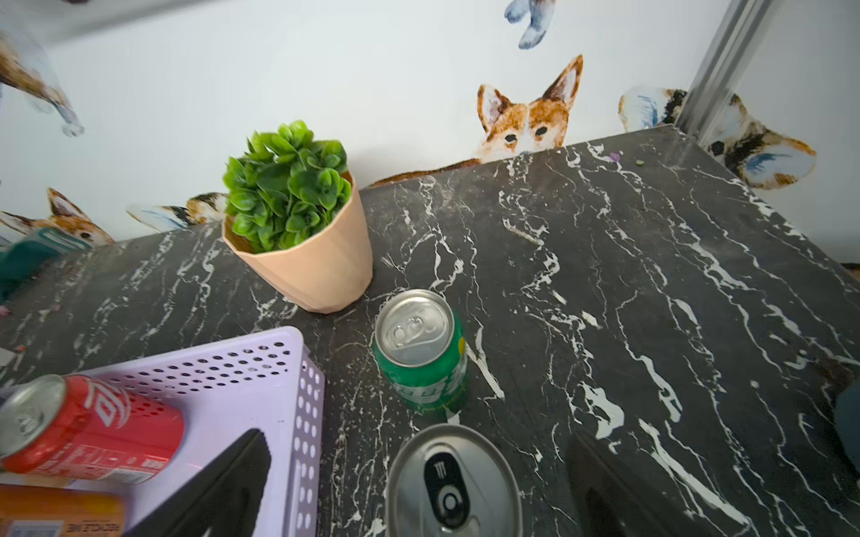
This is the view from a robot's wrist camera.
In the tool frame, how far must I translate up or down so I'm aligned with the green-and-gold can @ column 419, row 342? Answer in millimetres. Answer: Down 39 millimetres.
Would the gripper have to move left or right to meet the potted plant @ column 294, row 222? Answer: Left.
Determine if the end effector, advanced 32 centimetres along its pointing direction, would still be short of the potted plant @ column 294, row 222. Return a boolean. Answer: False
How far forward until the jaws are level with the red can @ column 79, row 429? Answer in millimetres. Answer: 89 millimetres.
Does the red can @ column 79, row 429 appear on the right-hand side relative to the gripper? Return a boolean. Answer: False
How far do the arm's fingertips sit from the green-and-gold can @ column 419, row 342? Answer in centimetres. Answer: 10.3 centimetres.
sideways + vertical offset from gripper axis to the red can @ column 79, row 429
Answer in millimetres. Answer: Left 257 millimetres / down 113 millimetres.
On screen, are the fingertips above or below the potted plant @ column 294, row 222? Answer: Below.
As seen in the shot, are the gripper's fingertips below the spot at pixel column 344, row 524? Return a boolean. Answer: False.
